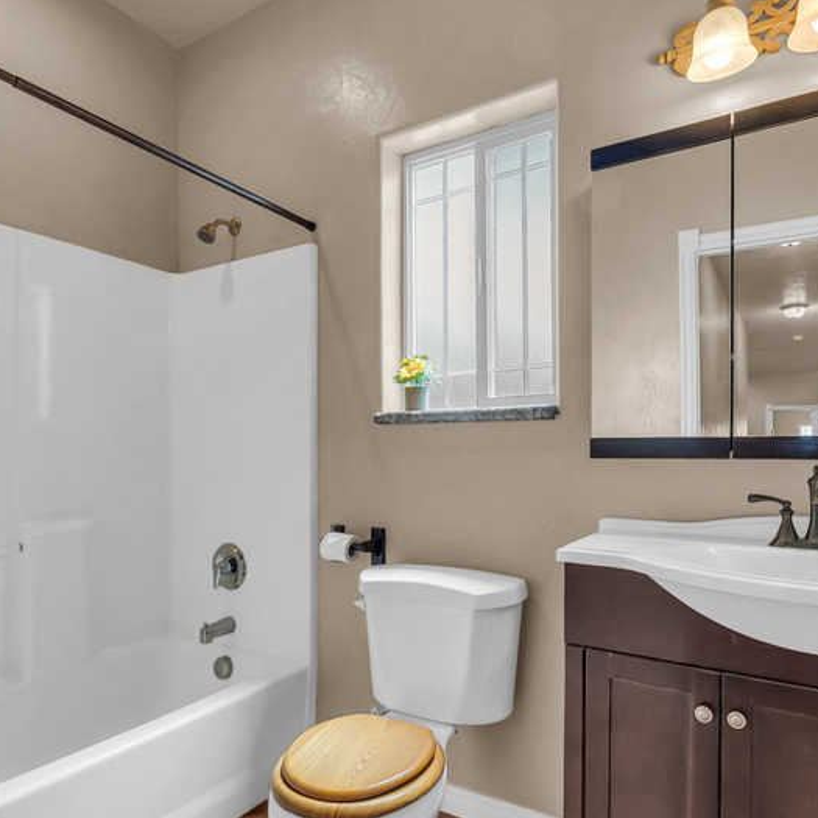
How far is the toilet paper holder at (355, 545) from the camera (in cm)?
197.4
